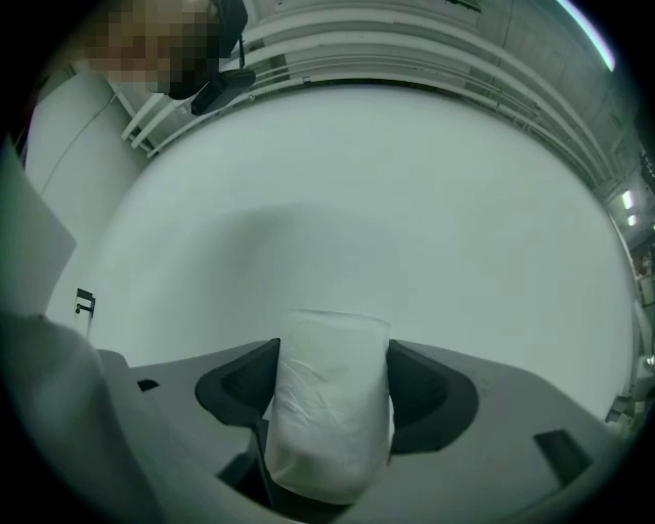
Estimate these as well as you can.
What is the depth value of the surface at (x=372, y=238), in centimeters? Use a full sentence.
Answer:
The surface at (x=372, y=238) has a depth from the camera of 19.3cm.
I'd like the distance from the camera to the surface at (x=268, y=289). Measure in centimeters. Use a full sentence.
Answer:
The surface at (x=268, y=289) lies at roughly 18.2cm from the camera.
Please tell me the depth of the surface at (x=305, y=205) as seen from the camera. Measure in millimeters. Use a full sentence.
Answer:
Along the camera's viewing axis, the surface at (x=305, y=205) is 231mm out.
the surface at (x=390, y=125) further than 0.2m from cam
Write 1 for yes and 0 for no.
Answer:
1
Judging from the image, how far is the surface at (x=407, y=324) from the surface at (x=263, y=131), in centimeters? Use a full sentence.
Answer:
Going straight from the surface at (x=407, y=324) to the surface at (x=263, y=131) covers 60.5cm.
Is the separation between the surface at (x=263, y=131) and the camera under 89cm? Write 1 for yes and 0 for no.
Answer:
1
